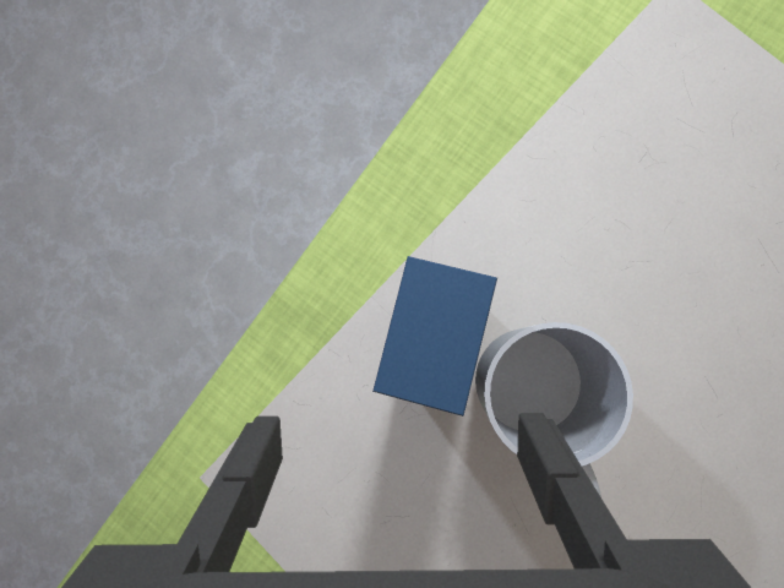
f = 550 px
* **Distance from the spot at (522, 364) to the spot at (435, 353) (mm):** 165
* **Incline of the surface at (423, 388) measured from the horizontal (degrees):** 0
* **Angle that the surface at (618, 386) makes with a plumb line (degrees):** 0
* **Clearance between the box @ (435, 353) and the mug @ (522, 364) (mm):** 9
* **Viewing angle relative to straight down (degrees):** 8
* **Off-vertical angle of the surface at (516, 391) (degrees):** 90
